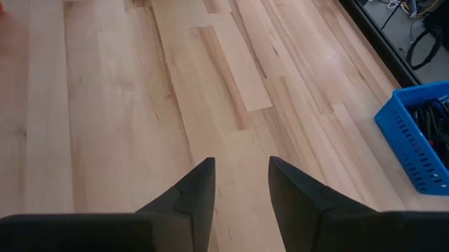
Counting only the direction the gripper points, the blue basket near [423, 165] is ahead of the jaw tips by 16 centimeters.
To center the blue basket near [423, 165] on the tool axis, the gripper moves 25 centimeters right and 9 centimeters down.
